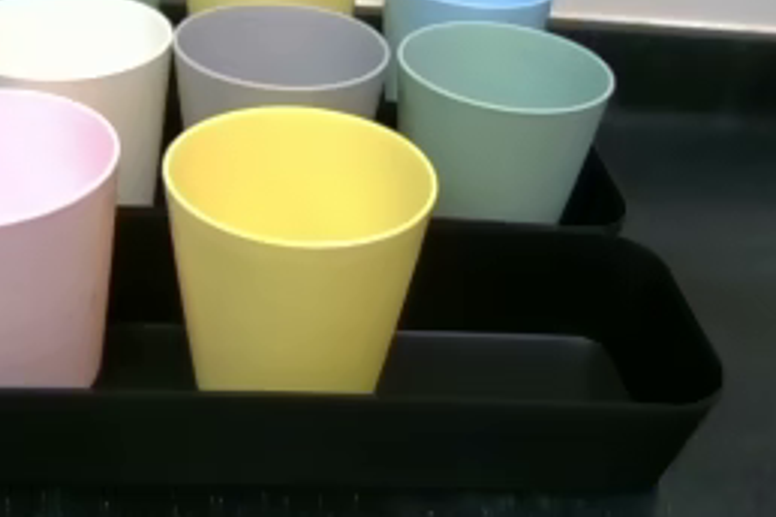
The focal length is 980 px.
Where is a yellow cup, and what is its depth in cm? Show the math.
Pixel: (296, 184)
Endpoints: (299, 109), (299, 389)
Apparent size = 389 − 109 = 280 px
Real size ≈ 8.4 cm
Distance = focal length × real size / apparent size = 980 × 8.4 / 280 = 29.4 cm
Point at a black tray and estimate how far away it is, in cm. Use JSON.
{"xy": [518, 329], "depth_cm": 35.0}
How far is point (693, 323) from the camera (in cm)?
30.2
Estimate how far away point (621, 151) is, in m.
0.485
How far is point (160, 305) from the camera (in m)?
0.336
